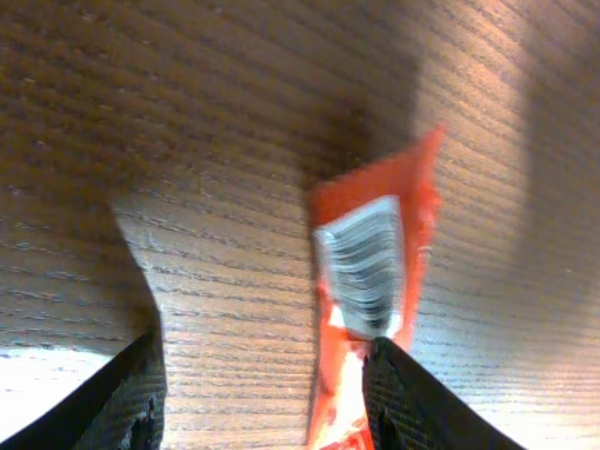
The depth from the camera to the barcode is 10.2 cm.
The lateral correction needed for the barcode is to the right.
